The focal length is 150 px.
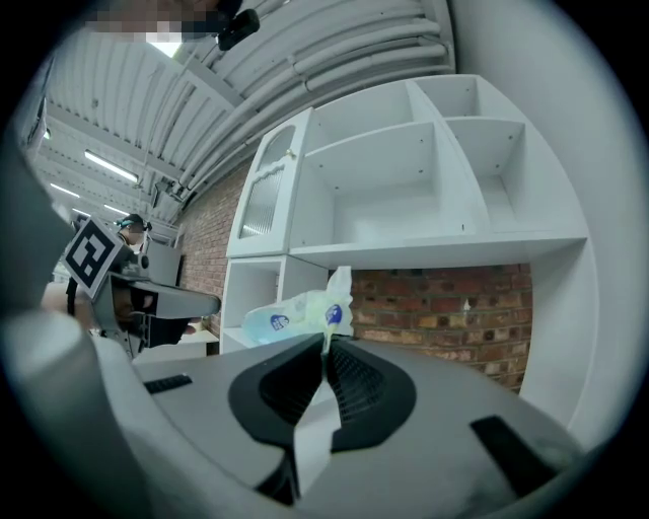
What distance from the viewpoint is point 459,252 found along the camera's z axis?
253 millimetres

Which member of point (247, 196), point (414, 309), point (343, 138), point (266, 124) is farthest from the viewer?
point (266, 124)

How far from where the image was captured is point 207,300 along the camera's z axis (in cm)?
15.6

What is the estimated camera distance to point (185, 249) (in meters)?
1.75

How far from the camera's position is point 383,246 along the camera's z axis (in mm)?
268

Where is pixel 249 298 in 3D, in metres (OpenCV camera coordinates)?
(-0.289, 0.155, 0.541)

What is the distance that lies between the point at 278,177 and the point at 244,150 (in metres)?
1.46

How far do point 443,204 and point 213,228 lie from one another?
1.78 m

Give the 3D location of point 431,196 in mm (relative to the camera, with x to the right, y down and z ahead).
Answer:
(366, -215, 446)

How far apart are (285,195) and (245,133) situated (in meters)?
1.38

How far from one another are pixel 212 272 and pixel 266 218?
1120mm

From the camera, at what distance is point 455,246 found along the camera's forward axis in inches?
8.67

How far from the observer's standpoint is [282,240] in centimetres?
35.9

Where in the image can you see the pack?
(301, 310)

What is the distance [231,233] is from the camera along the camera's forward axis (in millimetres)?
504

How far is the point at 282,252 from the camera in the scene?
360 millimetres

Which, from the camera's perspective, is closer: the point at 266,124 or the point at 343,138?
the point at 343,138
